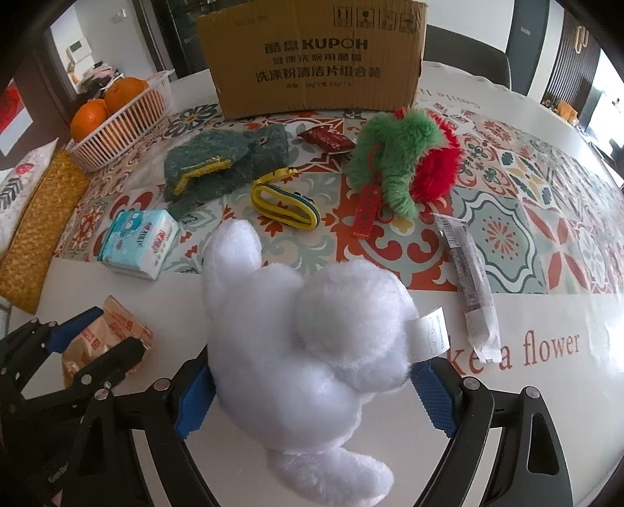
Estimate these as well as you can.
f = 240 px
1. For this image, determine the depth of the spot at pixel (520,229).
I'd estimate 15.7 cm.
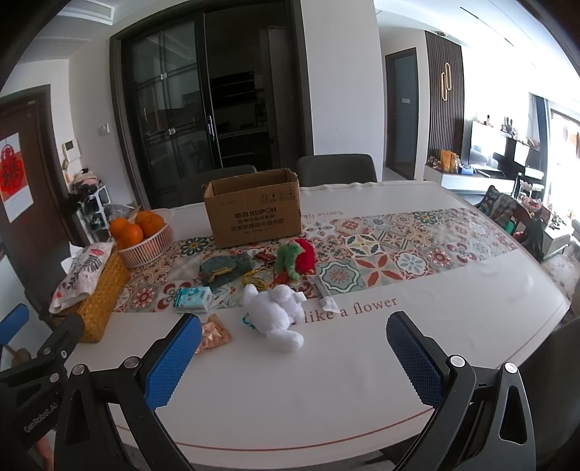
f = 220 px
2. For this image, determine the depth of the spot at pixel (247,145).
I'd estimate 225.3 cm.
